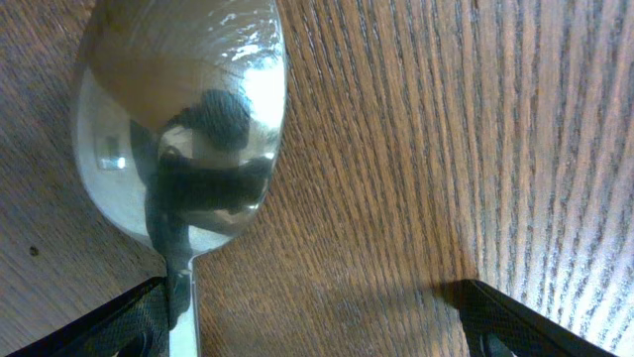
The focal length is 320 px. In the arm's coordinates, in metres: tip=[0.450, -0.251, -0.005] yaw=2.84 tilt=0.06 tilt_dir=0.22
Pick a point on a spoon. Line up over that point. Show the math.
Spoon: at (181, 93)
Spot straight below the gripper: (313, 289)
Error right in the picture ~ -0.028 m
Error up in the picture ~ 0.058 m
Picture right, in the arm's axes = (cos(yaw), sin(yaw)) = (cos(2.84), sin(2.84)) = (-0.955, 0.297)
Picture up, in the arm's axes = (-sin(yaw), cos(yaw)) = (-0.297, -0.955)
Move = error right * picture right + error up * picture up = -0.028 * (-0.955, 0.297) + 0.058 * (-0.297, -0.955) = (0.010, -0.064) m
Target = tip + move = (0.450, -0.251) + (0.010, -0.064) = (0.460, -0.315) m
Length of the move = sqrt(0.010**2 + (-0.064)**2) = 0.065 m
Lined up before the move (within 0.02 m)? 0.065 >= 0.02, so no
